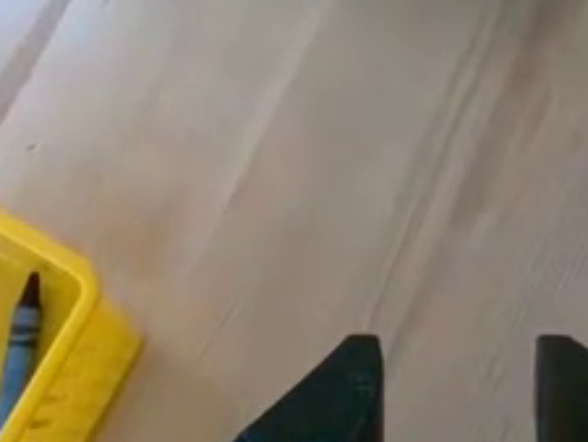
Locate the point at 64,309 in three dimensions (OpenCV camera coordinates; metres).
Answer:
(-0.069, 0.027, 0.266)

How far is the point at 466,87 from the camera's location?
0.820ft

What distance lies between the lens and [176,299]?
25.9cm

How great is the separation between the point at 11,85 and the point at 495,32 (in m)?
0.163

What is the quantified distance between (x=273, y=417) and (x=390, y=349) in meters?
0.159

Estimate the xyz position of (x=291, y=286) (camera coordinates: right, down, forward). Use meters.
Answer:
(0.000, 0.019, 0.250)

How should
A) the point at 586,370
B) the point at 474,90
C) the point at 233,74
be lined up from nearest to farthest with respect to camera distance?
1. the point at 586,370
2. the point at 474,90
3. the point at 233,74

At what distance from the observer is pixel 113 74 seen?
28.8 centimetres

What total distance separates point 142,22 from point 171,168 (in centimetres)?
5.4

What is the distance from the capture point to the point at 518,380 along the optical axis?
223 millimetres

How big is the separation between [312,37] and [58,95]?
88 millimetres

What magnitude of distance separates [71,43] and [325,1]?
0.088 metres

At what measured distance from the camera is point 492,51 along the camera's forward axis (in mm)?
251

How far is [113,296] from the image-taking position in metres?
0.265

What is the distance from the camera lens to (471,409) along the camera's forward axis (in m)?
0.225

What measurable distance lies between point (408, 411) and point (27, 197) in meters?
0.142

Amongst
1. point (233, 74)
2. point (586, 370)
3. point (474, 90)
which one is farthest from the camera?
point (233, 74)

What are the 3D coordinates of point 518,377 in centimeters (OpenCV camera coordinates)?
(6.1, 4.2, 22.3)

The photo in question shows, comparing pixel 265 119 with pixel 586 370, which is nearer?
pixel 586 370

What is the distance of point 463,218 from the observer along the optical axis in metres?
0.240

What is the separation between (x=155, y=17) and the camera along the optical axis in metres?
0.289

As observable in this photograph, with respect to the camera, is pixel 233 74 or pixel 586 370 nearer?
pixel 586 370
